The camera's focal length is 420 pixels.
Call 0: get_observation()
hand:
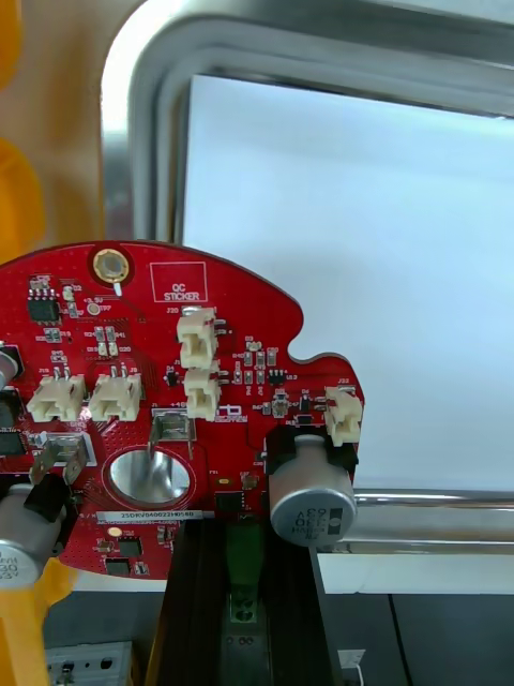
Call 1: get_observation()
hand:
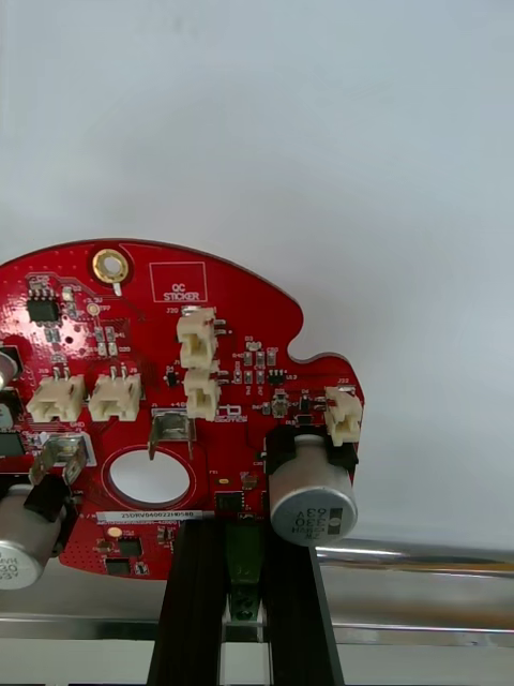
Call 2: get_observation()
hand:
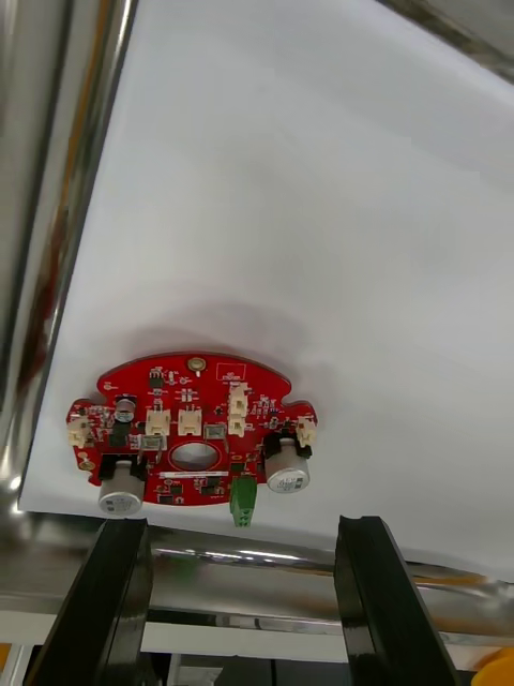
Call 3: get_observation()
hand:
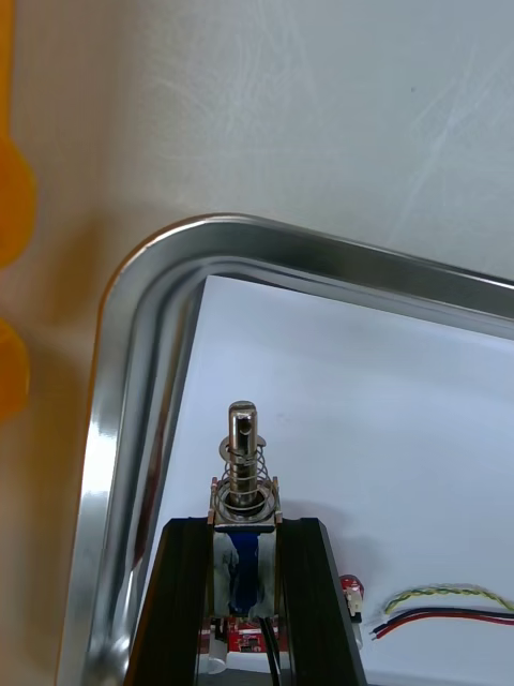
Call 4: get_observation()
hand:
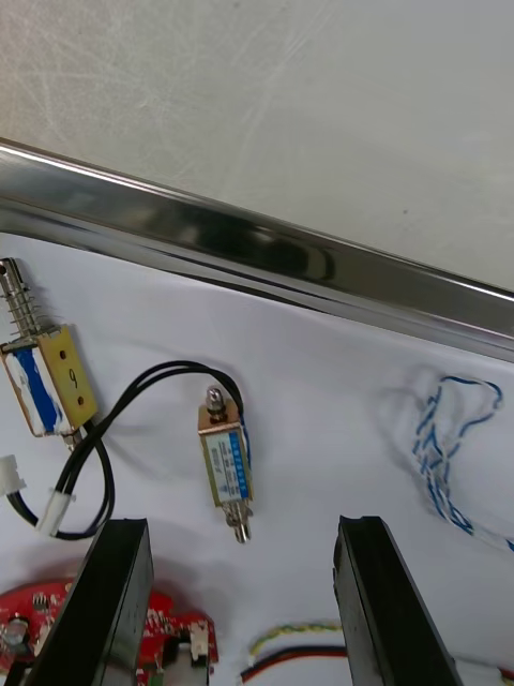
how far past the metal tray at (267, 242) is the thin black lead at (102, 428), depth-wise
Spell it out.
Four centimetres.
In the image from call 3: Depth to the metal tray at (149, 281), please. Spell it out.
Twelve centimetres.
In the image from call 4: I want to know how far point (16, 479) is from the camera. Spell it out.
Nine centimetres.
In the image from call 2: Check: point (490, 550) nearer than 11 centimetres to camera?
No.
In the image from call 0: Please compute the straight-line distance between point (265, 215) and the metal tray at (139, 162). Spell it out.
Six centimetres.
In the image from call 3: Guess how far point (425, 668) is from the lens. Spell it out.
Twenty-three centimetres.
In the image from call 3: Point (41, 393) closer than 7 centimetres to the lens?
No.
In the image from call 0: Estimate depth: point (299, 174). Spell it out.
Eighteen centimetres.
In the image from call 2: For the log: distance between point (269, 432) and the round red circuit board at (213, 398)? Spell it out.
Three centimetres.
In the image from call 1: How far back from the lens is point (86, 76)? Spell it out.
Ten centimetres.
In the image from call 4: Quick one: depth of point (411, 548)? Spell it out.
Seventeen centimetres.
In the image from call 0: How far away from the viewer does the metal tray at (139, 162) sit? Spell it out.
Fifteen centimetres.
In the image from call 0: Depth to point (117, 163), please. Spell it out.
Fourteen centimetres.
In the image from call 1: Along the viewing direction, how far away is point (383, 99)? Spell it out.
Eleven centimetres.
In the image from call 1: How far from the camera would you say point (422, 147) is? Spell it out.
Twelve centimetres.
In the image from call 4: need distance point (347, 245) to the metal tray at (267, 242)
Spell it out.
Two centimetres.
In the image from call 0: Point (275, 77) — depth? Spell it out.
Sixteen centimetres.
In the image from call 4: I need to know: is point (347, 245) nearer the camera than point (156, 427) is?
Yes.
